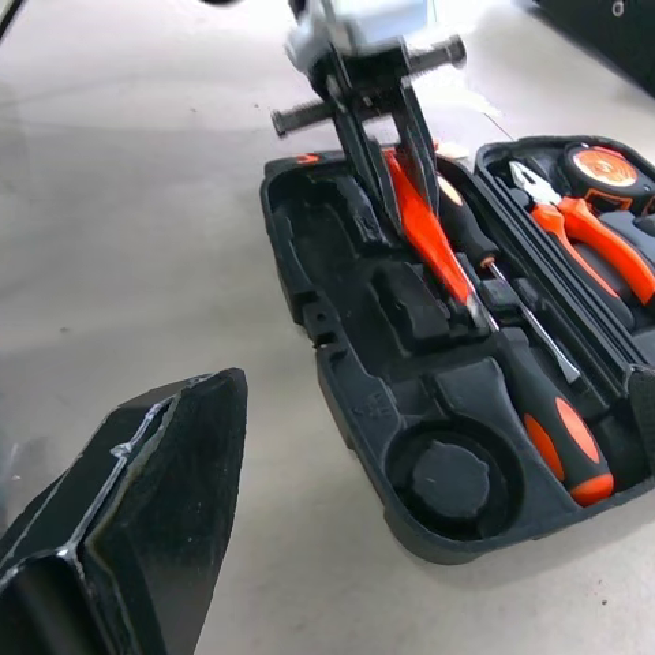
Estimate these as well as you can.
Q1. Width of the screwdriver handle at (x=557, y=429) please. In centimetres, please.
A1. 2.3

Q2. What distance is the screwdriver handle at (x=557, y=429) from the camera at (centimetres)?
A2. 24.0

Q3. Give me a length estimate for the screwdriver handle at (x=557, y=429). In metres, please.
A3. 0.089

